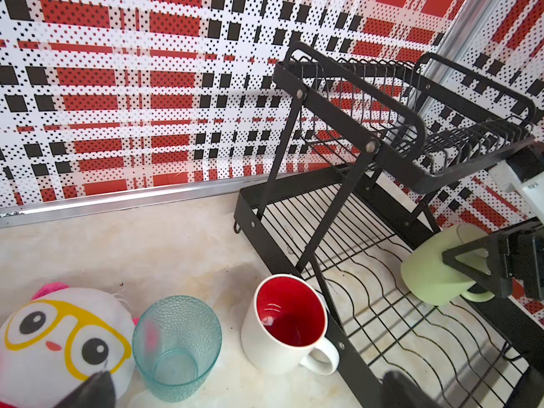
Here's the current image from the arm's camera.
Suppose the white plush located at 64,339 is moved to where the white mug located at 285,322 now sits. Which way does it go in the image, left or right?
right
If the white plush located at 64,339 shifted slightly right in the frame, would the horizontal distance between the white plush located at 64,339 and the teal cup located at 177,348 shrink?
yes
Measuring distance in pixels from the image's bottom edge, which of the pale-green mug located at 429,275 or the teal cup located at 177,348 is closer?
the teal cup
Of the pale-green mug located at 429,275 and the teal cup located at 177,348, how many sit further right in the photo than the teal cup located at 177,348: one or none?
one
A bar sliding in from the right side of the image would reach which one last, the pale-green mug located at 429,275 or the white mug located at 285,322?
the white mug
